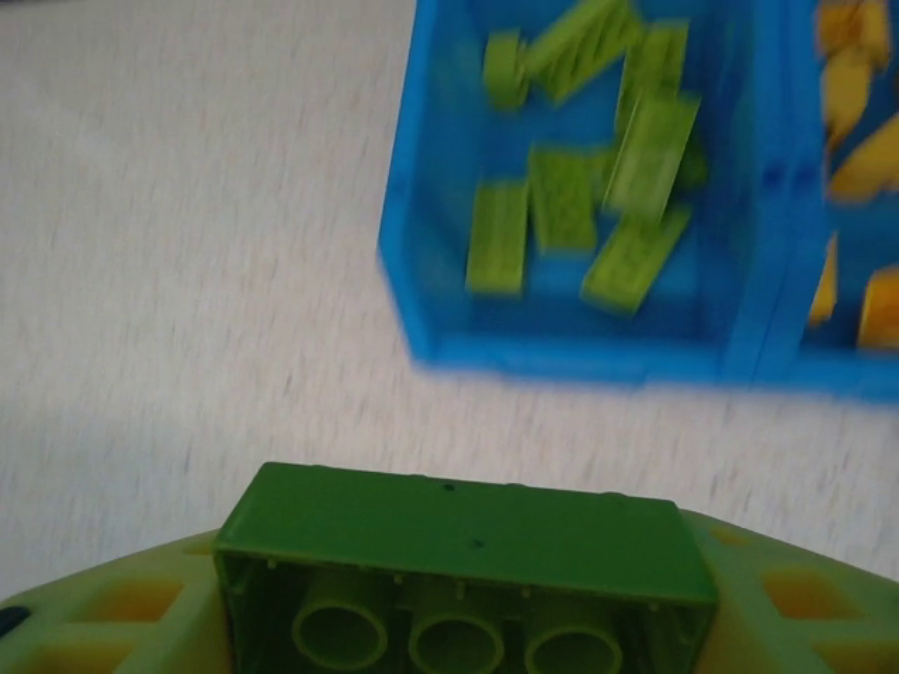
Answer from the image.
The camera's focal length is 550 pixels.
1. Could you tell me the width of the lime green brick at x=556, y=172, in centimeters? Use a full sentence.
Measured across, the lime green brick at x=556, y=172 comes to 3.4 centimeters.
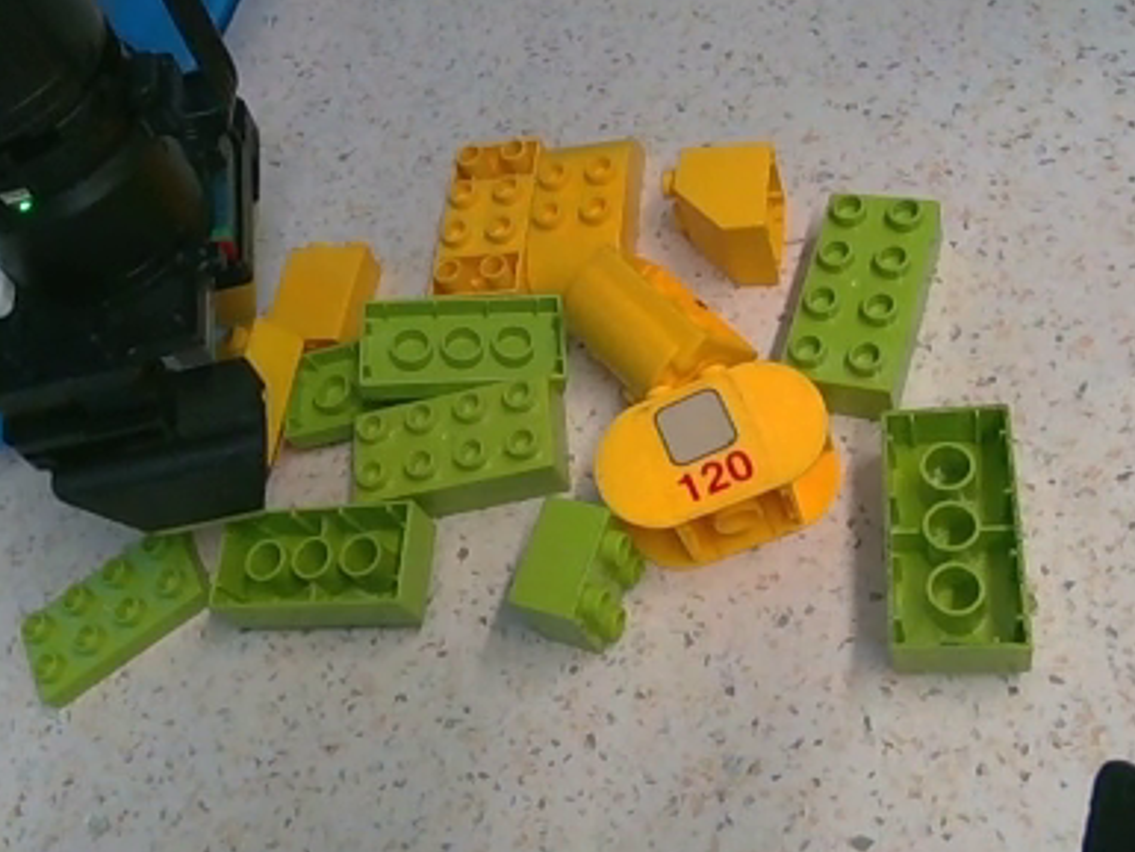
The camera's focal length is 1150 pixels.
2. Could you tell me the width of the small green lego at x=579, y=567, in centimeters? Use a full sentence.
Measured across, the small green lego at x=579, y=567 comes to 3.0 centimeters.
